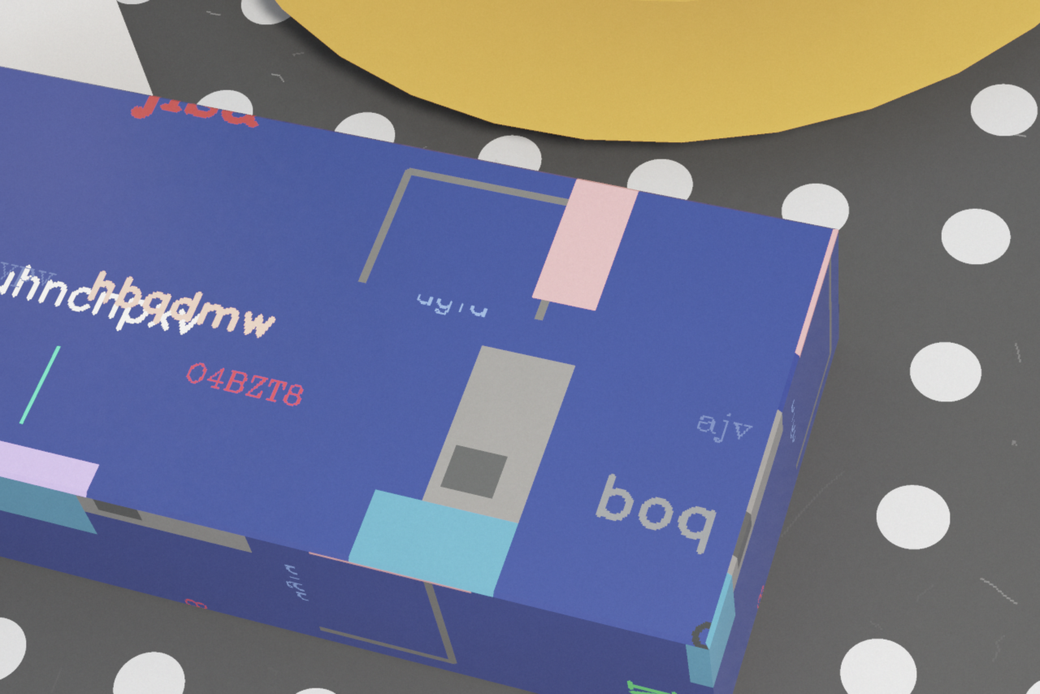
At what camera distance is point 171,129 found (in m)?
0.467

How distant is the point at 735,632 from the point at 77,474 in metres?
0.121

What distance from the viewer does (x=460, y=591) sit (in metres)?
0.407

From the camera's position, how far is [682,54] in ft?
1.635

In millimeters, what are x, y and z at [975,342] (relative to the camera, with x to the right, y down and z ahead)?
(89, -1, 465)

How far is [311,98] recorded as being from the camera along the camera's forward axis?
1.697ft

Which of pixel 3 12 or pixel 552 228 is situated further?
pixel 3 12

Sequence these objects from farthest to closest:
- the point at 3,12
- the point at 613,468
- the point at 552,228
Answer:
1. the point at 3,12
2. the point at 552,228
3. the point at 613,468

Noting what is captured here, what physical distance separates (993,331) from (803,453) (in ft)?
0.154

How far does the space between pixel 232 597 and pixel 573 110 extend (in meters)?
0.124

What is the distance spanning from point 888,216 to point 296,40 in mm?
138

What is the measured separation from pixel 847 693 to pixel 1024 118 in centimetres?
13.5

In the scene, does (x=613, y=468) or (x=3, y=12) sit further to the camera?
(x=3, y=12)

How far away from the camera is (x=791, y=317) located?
0.427 meters

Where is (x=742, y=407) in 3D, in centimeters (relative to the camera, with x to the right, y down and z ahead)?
(3.9, 1.1, 41.8)

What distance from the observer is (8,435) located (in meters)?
0.432

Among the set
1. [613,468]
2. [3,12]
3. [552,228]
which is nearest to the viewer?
[613,468]

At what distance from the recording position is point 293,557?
417 millimetres

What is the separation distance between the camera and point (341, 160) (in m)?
0.458

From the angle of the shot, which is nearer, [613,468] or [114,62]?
[613,468]

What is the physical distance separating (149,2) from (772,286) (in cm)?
18.1

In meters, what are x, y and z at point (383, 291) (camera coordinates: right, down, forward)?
(-0.025, -0.010, 0.440)

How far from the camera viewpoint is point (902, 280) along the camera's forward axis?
18.69 inches
